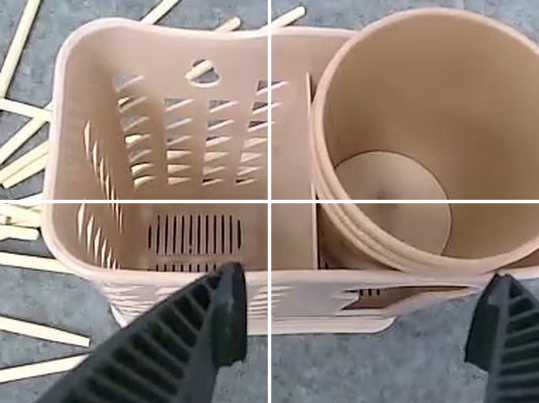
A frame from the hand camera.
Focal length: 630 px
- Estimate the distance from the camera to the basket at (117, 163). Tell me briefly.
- Close to 0.248 metres.
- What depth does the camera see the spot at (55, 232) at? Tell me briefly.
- 0.160 metres or so.
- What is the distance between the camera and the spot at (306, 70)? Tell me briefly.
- Maybe 0.202 metres.
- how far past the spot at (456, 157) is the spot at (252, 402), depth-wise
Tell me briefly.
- 0.079 metres, approximately.
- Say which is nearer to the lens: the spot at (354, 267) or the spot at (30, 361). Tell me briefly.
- The spot at (354, 267), by the look of it.
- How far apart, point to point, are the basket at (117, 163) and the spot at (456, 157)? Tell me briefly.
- It's about 0.127 metres.
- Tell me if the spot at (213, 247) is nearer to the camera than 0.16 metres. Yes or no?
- No
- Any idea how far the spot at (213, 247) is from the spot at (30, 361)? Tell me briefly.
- I'd say 0.096 metres.
